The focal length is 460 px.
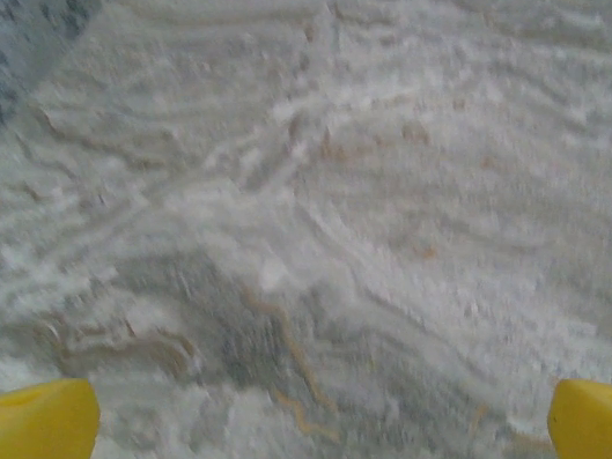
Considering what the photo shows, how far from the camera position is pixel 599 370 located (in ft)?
0.524

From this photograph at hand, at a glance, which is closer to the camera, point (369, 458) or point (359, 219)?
point (369, 458)

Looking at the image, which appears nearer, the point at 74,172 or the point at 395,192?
the point at 395,192

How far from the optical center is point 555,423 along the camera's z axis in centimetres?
9.0

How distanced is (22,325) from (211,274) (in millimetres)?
80

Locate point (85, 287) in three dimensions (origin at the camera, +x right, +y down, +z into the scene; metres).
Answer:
(-0.096, 0.025, 0.198)

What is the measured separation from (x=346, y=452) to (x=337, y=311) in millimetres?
52

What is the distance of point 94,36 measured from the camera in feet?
1.054

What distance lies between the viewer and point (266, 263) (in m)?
0.198

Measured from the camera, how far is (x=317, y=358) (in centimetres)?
17.1

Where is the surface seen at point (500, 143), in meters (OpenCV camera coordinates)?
(0.099, -0.044, 0.229)

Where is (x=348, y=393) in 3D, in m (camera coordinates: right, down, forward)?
(0.016, 0.059, 0.163)

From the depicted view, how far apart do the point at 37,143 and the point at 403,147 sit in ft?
0.665

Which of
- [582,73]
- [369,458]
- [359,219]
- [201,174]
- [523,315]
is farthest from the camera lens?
[582,73]

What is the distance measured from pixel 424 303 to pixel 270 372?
0.217 feet

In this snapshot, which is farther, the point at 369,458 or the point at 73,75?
the point at 73,75

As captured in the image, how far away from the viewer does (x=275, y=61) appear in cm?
28.6

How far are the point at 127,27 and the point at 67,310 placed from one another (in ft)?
0.731

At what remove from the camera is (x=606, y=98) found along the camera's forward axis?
0.796 ft

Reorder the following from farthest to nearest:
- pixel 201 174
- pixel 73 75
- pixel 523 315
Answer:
pixel 73 75, pixel 201 174, pixel 523 315

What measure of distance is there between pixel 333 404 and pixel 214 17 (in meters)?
0.277

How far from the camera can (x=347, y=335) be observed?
0.175m

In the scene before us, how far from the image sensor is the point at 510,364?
164 mm
